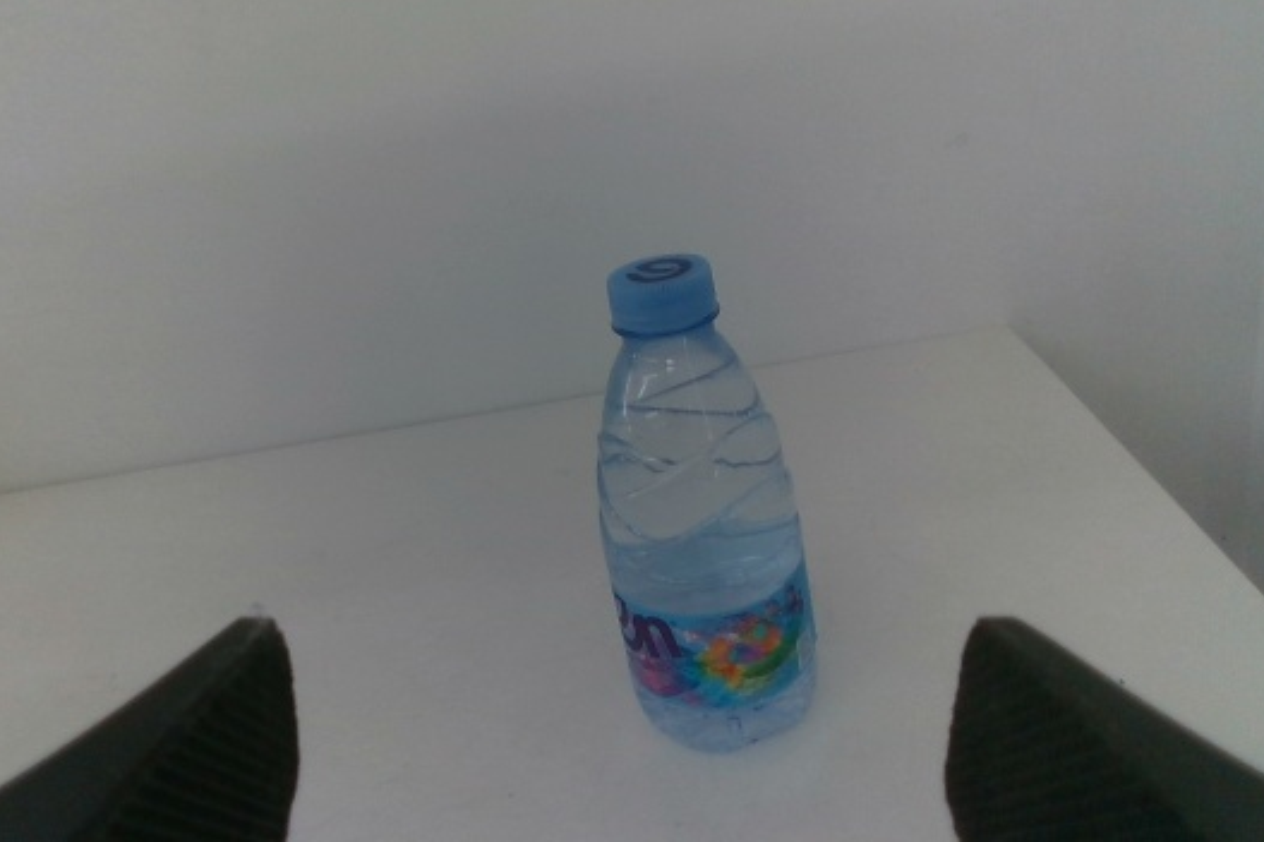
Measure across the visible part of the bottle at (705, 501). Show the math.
Actual size ~ 6.1 cm
Opposite edges: (601, 521), (789, 485)
Size in pixels = sqrt((789 - 601)**2 + (521 - 485)**2) = 191 px
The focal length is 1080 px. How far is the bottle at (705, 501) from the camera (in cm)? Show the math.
Depth = focal length * actual size / size in pixels = 1080 * 6.1 / 191 = 34.5 cm
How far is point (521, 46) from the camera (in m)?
0.576
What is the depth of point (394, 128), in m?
0.597
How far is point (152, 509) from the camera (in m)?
0.631
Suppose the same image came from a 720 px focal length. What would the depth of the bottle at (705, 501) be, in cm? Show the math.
Depth = focal length * actual size / size in pixels = 720 * 6.1 / 191 = 23.0 cm
